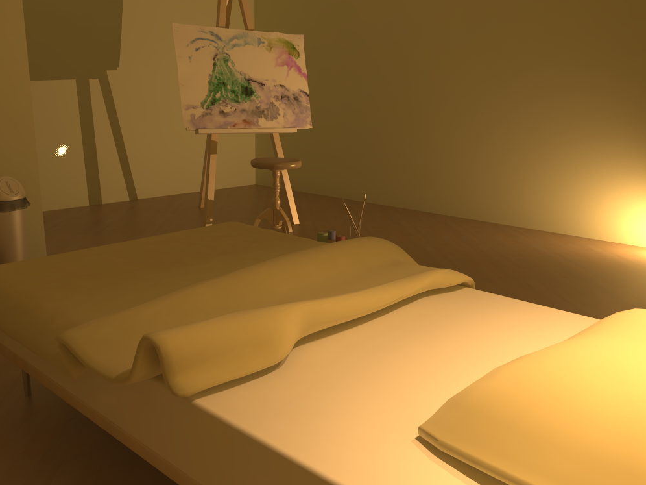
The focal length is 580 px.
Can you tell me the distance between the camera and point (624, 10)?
3884 mm

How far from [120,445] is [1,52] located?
8.06 ft

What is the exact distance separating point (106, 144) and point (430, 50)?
2951mm

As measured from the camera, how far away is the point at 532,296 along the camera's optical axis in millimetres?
2962

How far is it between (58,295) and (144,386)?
510mm

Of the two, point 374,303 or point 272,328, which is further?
point 374,303

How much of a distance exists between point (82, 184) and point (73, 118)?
56 centimetres

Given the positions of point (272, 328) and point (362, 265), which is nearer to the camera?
point (272, 328)

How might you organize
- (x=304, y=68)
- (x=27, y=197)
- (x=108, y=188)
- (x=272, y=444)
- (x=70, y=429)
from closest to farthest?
(x=272, y=444) < (x=70, y=429) < (x=27, y=197) < (x=304, y=68) < (x=108, y=188)

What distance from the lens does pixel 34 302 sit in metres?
1.52

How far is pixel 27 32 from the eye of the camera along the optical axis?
446 centimetres

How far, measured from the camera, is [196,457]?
1141mm

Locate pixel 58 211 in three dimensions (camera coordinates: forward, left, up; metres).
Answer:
(4.78, 2.20, 0.25)

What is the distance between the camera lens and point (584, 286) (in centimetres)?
314

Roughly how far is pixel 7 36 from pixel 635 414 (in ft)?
11.2

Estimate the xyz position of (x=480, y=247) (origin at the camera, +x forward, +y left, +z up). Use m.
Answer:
(3.95, -1.08, -0.03)

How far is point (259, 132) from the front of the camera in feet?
14.0

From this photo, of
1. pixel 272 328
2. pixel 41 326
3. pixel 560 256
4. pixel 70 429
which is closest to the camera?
pixel 272 328

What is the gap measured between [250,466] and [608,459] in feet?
1.91

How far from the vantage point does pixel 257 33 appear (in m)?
4.26

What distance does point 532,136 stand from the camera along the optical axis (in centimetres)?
443

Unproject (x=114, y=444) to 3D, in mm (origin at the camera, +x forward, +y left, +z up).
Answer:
(1625, 589, -570)

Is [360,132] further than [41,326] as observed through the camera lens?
Yes
